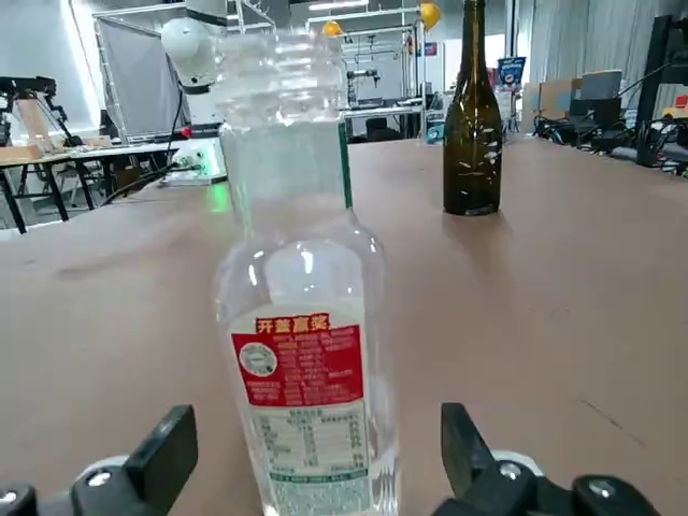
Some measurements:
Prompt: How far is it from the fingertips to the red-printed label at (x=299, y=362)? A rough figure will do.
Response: It measures 3 cm.

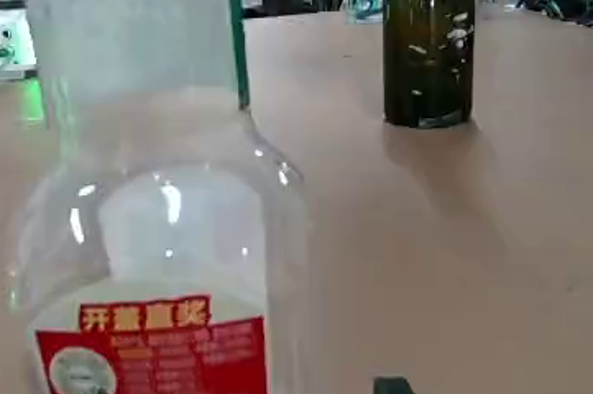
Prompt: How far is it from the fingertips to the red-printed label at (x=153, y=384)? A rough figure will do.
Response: It measures 5 cm.

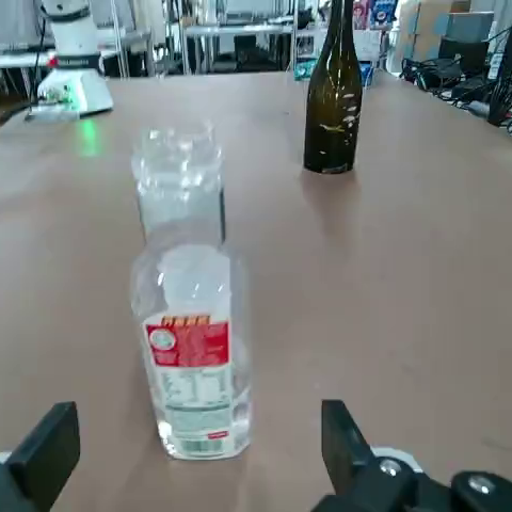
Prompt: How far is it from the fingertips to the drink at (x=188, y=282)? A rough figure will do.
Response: It measures 6 cm.

